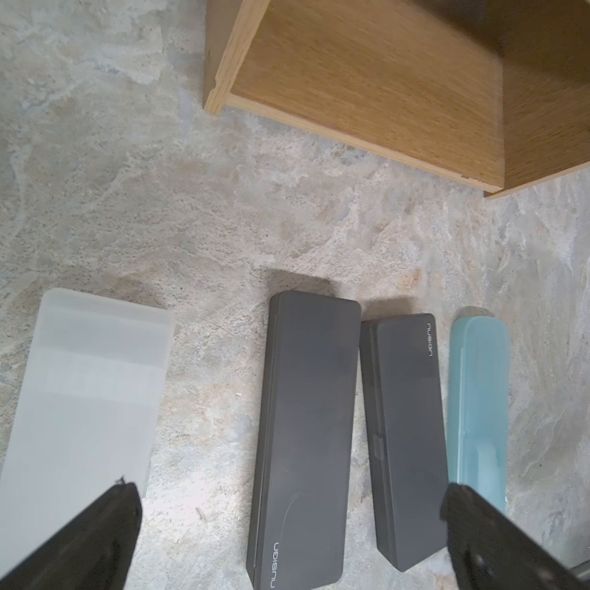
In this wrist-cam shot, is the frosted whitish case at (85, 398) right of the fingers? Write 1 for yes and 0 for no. 0
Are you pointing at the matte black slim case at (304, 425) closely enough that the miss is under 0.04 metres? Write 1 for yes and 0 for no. 0
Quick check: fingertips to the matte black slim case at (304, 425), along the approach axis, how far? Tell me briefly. The matte black slim case at (304, 425) is 0.107 metres ahead.
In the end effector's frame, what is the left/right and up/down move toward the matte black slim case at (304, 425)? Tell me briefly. Go 0.006 metres right and 0.086 metres down.
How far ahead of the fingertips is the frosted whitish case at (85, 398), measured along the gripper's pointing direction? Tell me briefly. About 0.071 metres.
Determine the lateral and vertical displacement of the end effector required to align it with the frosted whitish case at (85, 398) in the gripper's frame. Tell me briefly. Move 0.110 metres left and 0.031 metres down.
